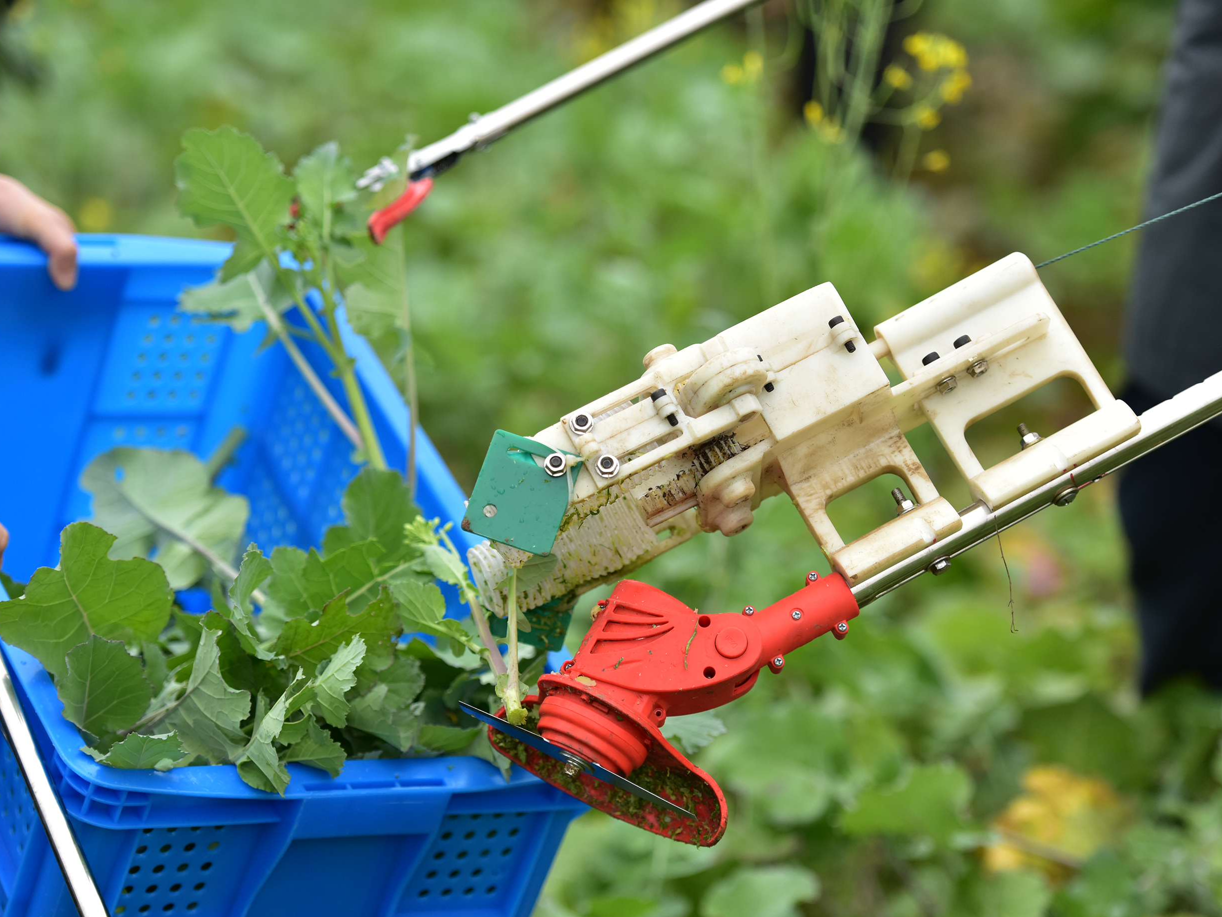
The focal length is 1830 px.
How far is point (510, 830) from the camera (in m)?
1.218
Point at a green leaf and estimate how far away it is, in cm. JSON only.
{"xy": [85, 600], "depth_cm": 116.8}
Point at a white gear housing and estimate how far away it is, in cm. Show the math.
Pixel: (811, 429)
Opposite edges: (473, 552), (1081, 348)
Span in the image = sqrt((1081 - 473)^2 + (552 - 348)^2) = 641 px
True span ≈ 40.7 cm
Distance = focal length * true span / span in the image = 1830 * 40.7 / 641 = 116.2 cm
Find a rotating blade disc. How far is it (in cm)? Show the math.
Pixel: (571, 757)
Opposite edges: (460, 703), (697, 817)
Span in the image = sqrt((697 - 460)^2 + (817 - 703)^2) = 263 px
True span ≈ 16.2 cm
Distance = focal length * true span / span in the image = 1830 * 16.2 / 263 = 112.7 cm
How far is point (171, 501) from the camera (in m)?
1.424
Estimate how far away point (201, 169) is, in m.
1.312
